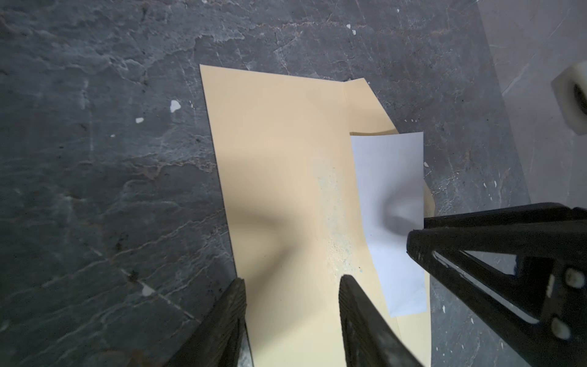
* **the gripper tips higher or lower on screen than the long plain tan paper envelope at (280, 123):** lower
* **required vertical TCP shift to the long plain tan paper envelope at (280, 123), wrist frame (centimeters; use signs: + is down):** -5.6
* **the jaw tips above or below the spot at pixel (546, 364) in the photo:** above
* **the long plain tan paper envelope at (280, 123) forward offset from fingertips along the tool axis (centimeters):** 7.0
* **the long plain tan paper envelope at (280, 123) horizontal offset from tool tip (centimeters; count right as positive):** -0.7
